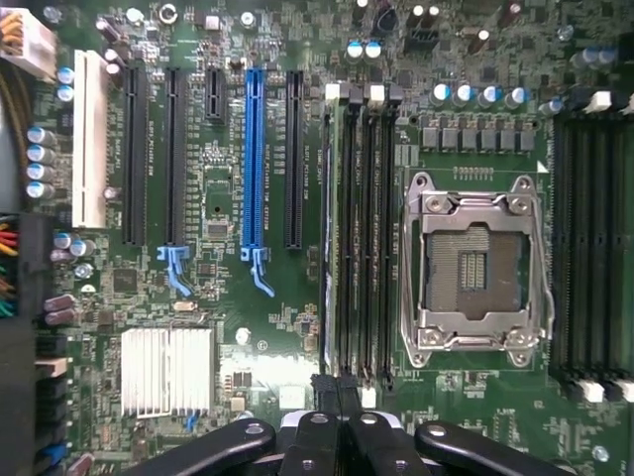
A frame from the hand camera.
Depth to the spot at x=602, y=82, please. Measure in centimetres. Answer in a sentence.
The distance from the camera to the spot at x=602, y=82 is 21.3 centimetres.

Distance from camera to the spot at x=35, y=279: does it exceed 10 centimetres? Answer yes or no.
yes

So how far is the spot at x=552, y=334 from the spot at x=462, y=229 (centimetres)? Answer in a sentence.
The straight-line distance between the spot at x=552, y=334 and the spot at x=462, y=229 is 7.7 centimetres.

